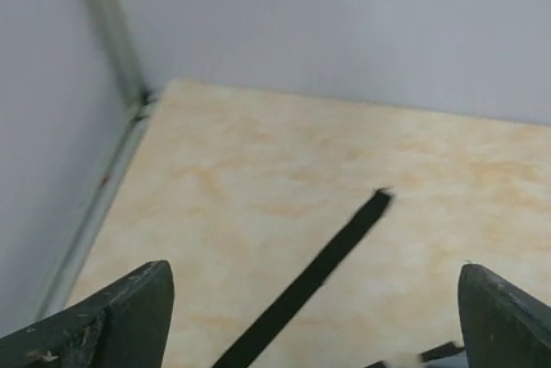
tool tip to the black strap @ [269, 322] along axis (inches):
7.2
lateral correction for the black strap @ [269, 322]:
left
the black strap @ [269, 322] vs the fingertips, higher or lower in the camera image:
lower
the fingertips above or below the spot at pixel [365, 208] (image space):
below
